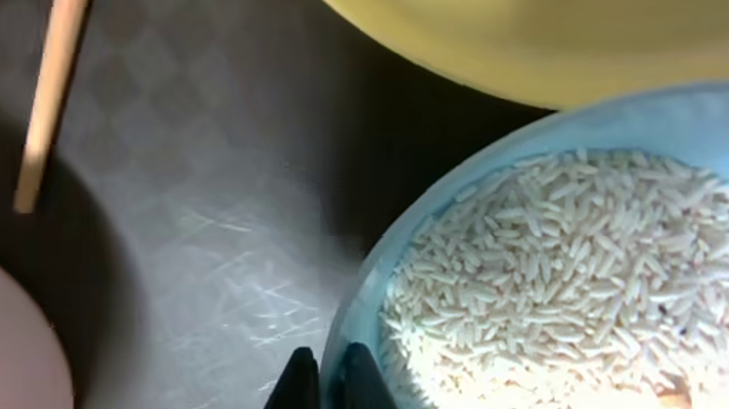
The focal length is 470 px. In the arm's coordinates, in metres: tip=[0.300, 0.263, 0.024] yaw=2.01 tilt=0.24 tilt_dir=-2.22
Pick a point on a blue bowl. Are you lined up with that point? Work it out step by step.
Blue bowl: at (708, 125)
Going straight down, the gripper lands at: (335, 318)
Error right in the image ~ 0.074 m
Error up in the image ~ 0.052 m
Image right, in the arm's axes = (cos(yaw), sin(yaw)) = (cos(2.01), sin(2.01)) = (-0.425, 0.905)
Image up, in the arm's axes = (-sin(yaw), cos(yaw)) = (-0.905, -0.425)
Move = error right * image right + error up * image up = 0.074 * (-0.425, 0.905) + 0.052 * (-0.905, -0.425) = (-0.079, 0.045) m
New position = tip + move = (0.300, 0.263) + (-0.079, 0.045) = (0.221, 0.308) m
Distance to move = sqrt((-0.079)**2 + 0.045**2) = 0.091 m
Lined up (within 0.02 m)? 0.091 >= 0.02, so no
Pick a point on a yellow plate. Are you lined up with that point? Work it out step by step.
Yellow plate: at (556, 33)
Going straight down, the gripper lands at: (335, 318)
Error right in the image ~ 0.048 m
Error up in the image ~ 0.072 m
Image right, in the arm's axes = (cos(yaw), sin(yaw)) = (cos(2.01), sin(2.01)) = (-0.425, 0.905)
Image up, in the arm's axes = (-sin(yaw), cos(yaw)) = (-0.905, -0.425)
Move = error right * image right + error up * image up = 0.048 * (-0.425, 0.905) + 0.072 * (-0.905, -0.425) = (-0.086, 0.013) m
New position = tip + move = (0.300, 0.263) + (-0.086, 0.013) = (0.214, 0.276) m
Distance to move = sqrt((-0.086)**2 + 0.013**2) = 0.087 m
Lined up (within 0.02 m)? 0.087 >= 0.02, so no
